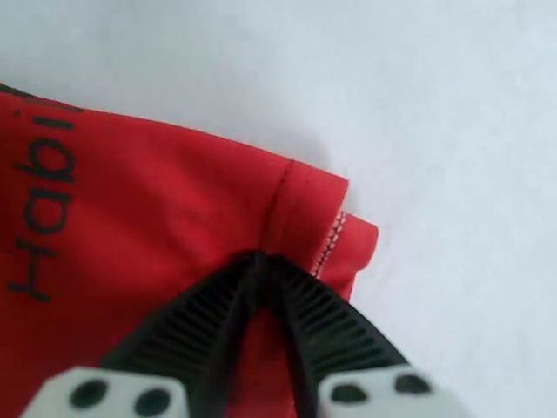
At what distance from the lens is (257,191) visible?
11.6 centimetres

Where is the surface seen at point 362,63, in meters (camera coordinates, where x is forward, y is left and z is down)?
(0.119, -0.023, -0.044)

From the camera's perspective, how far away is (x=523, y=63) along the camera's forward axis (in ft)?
0.39

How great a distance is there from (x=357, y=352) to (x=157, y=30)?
0.346 feet

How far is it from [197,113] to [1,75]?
0.202 ft

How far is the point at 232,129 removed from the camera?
124 mm

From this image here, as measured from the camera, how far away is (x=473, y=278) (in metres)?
0.13

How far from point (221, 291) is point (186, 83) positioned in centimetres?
6.4

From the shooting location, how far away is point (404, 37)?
117 mm

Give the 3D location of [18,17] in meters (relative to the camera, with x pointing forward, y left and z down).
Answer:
(0.117, 0.081, -0.058)

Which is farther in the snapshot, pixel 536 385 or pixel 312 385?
pixel 536 385

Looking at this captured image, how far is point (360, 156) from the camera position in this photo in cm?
12.5

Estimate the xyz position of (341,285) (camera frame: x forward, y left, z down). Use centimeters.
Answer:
(12.5, -1.7, 2.4)

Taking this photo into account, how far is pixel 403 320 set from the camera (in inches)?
5.34

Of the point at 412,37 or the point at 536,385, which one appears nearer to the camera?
the point at 412,37

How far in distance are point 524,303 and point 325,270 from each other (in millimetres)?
70

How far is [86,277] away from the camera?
11.7 centimetres

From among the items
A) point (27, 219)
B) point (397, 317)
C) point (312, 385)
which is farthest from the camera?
point (397, 317)

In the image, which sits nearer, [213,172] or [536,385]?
[213,172]

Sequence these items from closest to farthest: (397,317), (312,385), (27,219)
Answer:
(312,385)
(27,219)
(397,317)

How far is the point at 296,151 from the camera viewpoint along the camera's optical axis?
0.12 m

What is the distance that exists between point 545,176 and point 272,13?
0.324 feet
